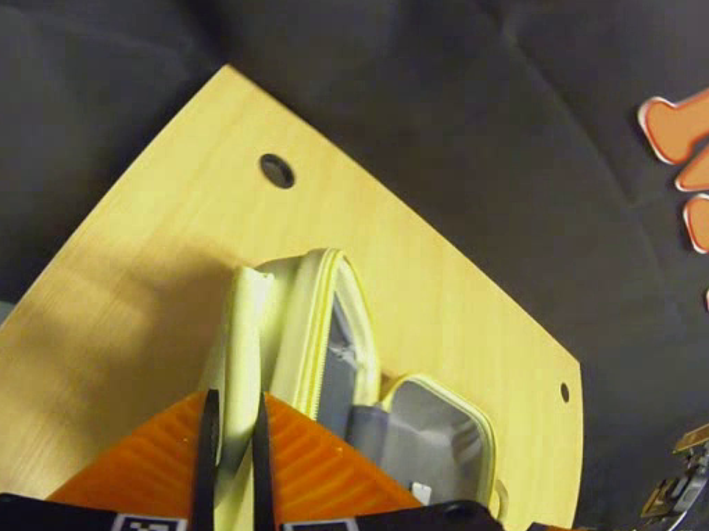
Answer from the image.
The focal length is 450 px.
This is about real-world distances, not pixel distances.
**Question:** What distance separates the point at (473, 444) from the point at (131, 25)? Roughly is fine.
**Answer:** 774 millimetres

**Question:** I want to know how far the point at (280, 480) is from the camera. Roughly is fine.
**Answer:** 97 millimetres

**Question:** How far does the camera sit from the point at (42, 83)? Roughly is fine.
**Answer:** 473 millimetres

**Question:** Does the point at (158, 508) appear deeper in the image than the point at (131, 25)?
**Answer:** No

**Question:** Is the point at (473, 444) nearer to the point the photo was taken from than the point at (128, 330)?
**Answer:** No

**Question:** Give me the depth of the point at (403, 401). Roughly is fine.
**Answer:** 474 millimetres

